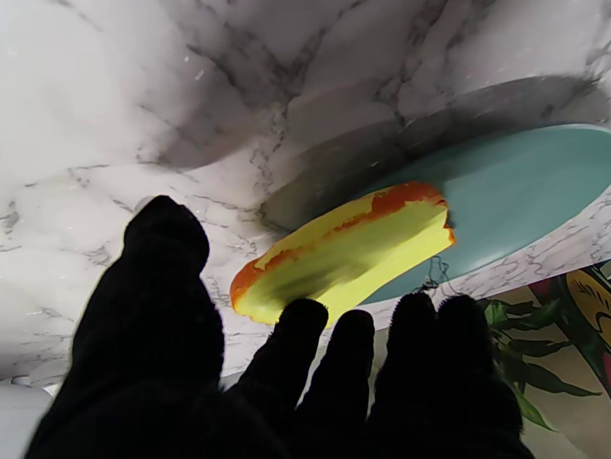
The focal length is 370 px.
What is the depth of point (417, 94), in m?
0.13
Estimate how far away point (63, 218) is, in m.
0.13
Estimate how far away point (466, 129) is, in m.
0.15
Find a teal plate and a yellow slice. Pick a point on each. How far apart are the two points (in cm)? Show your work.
Teal plate: at (516, 180), depth ≈ 18.2 cm
Yellow slice: at (361, 244), depth ≈ 13.8 cm
Difference in the image plane ≈ 8.7 cm
Depth difference = 18.2 − 13.8 = 4.4 cm
Distance = √(difference in the image plane² + depth difference²) = √(8.7² + 4.4²) = 9.7 cm
